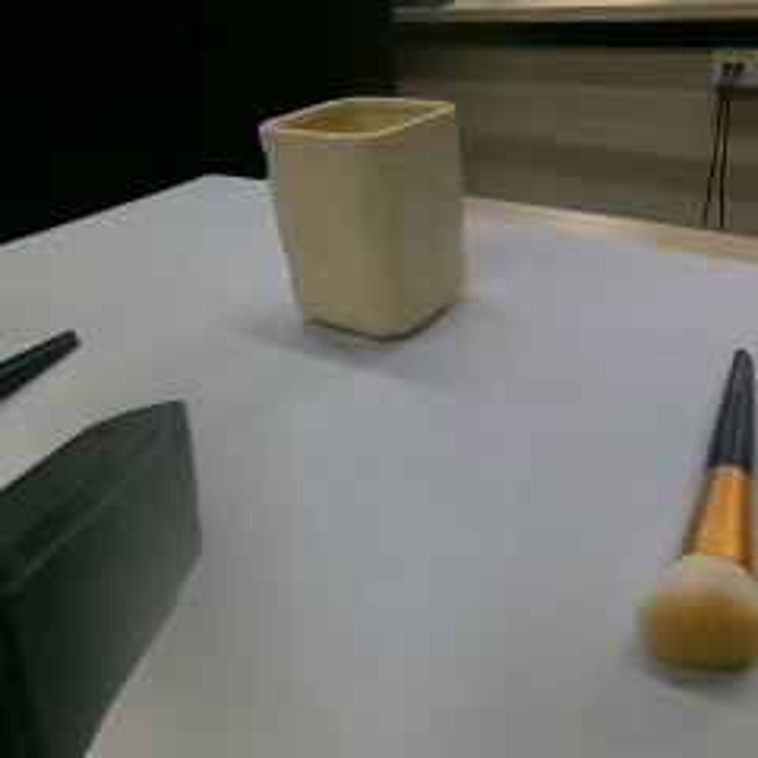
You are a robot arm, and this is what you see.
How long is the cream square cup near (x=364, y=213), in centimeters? 13.7 cm or so.
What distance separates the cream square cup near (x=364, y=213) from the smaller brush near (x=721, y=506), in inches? Approximately 8.1 in.
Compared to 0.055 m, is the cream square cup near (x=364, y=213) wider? Yep.
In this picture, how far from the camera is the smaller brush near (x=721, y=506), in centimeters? 22.6 cm or so.
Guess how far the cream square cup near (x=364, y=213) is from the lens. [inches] That's 12.8 in.
